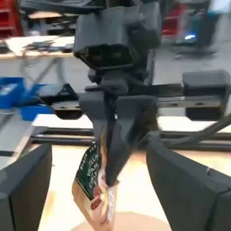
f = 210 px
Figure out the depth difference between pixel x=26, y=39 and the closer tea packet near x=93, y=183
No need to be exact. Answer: 201 centimetres
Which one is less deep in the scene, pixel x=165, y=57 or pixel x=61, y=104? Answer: pixel x=61, y=104
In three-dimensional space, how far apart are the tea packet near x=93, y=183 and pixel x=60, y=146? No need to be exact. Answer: 55 centimetres
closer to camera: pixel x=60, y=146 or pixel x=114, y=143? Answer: pixel x=114, y=143
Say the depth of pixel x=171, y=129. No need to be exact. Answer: 74 centimetres
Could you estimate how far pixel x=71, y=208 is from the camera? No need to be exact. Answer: 49 centimetres
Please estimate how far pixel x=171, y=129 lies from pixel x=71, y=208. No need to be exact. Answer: 43 centimetres
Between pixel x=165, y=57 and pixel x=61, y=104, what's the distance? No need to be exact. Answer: 391 centimetres
